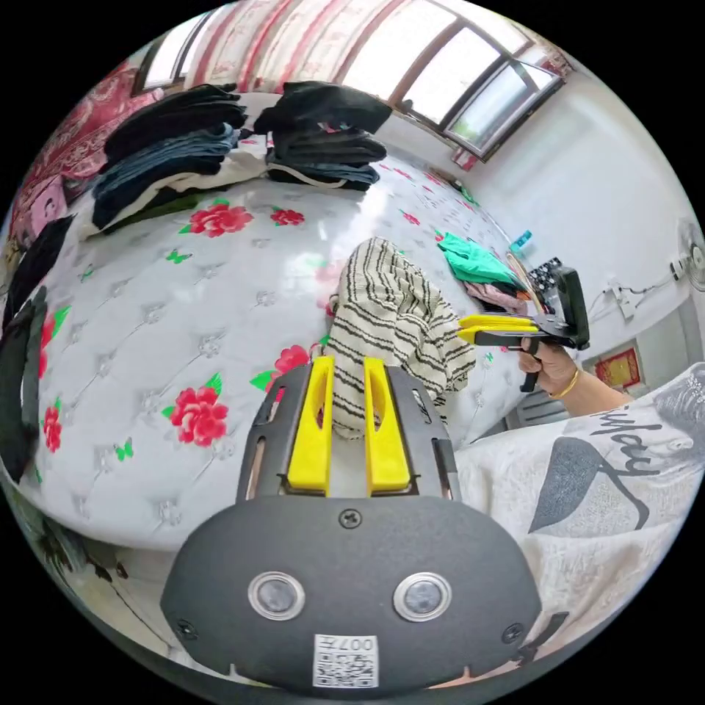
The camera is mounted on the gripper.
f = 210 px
<question>From where the camera stands, is pixel column 333, row 510 or pixel column 169, row 363 closer?</question>
<answer>Should be pixel column 333, row 510.</answer>
<question>how far away is pixel column 408, row 532 from the camera in this shot</question>
<answer>Pixel column 408, row 532 sits about 4.1 cm away.</answer>
<question>For this image, determine the depth of pixel column 415, row 448.</question>
<answer>I'd say 7.0 cm.</answer>
<question>Tell me the distance from the viewpoint to pixel column 304, row 465.</question>
<answer>About 6.4 cm from the camera.</answer>
<question>Pixel column 488, row 203 or pixel column 286, row 445: which one is nearer the camera?</question>
<answer>Pixel column 286, row 445 is the nearer one.</answer>
